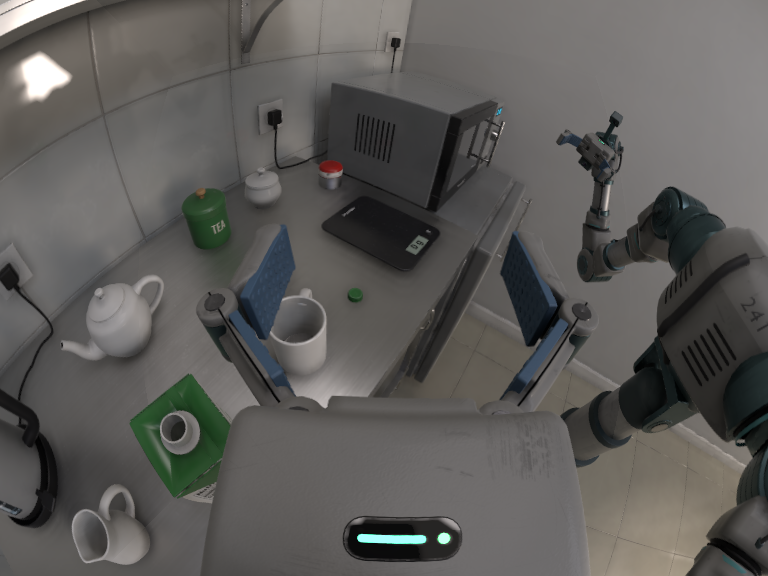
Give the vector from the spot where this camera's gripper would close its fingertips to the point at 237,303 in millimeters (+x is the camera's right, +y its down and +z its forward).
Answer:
(-56, 23, -39)

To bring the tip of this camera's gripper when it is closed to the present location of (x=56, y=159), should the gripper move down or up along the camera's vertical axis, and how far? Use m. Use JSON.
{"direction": "up", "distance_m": 0.205}

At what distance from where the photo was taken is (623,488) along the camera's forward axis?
1.076 m

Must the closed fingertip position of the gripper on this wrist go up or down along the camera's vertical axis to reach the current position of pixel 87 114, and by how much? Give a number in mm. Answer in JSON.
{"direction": "up", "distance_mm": 286}

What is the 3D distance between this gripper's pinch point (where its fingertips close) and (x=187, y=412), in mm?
182

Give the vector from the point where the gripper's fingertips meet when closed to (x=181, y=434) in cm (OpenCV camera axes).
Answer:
(-19.1, 15.1, 8.6)

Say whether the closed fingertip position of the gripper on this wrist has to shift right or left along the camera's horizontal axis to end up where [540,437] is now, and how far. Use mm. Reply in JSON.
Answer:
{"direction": "right", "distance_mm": 23}

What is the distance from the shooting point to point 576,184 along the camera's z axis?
1006mm

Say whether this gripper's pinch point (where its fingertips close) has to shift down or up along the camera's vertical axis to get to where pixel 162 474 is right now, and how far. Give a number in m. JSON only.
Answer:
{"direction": "down", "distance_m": 0.141}

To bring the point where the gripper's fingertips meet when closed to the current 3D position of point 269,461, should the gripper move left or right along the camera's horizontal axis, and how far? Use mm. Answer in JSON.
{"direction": "left", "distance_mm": 27}

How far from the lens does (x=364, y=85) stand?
727 millimetres

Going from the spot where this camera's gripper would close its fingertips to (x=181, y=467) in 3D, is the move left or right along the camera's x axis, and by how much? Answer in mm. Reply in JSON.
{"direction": "left", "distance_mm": 139}

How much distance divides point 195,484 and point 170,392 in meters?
0.070

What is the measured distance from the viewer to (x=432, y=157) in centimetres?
72.9

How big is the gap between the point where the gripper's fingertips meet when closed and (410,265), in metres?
0.466

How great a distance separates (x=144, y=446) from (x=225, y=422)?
67 mm

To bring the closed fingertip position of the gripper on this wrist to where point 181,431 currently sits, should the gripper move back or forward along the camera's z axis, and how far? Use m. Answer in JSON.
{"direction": "forward", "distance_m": 0.084}

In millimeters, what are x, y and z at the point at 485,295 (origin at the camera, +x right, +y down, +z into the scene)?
(539, 40, 1604)

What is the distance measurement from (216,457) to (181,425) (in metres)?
0.089

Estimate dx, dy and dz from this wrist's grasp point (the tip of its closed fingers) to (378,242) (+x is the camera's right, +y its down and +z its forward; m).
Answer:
(-0.018, -0.074, 0.495)
